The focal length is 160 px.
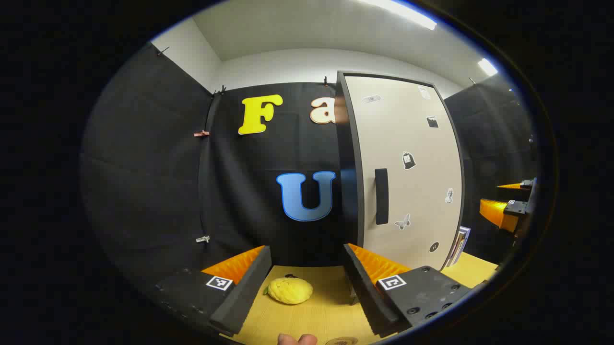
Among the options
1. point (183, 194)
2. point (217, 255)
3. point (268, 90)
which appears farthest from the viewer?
point (268, 90)

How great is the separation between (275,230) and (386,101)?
0.820m

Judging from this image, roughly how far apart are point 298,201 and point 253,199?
24.4 cm

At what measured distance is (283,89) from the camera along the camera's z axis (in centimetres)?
86.2

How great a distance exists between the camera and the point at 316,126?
0.846m

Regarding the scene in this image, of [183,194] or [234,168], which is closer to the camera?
[183,194]

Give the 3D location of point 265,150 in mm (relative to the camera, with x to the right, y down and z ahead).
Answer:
(-226, -152, 812)

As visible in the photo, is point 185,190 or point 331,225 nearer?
point 185,190

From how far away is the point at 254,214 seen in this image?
77.3 cm

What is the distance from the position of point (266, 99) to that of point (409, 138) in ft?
2.766

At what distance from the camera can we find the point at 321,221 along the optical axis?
2.568 feet

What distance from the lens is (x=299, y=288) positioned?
426 mm

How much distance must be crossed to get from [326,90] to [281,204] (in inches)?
34.43

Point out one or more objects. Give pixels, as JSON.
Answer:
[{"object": "round brown coaster", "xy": [341, 340]}]

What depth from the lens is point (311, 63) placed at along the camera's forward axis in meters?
0.935

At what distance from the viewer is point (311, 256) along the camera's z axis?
76.4cm

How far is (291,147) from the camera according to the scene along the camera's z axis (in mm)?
824

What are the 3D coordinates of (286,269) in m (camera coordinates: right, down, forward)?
(-0.114, 0.618, 0.715)
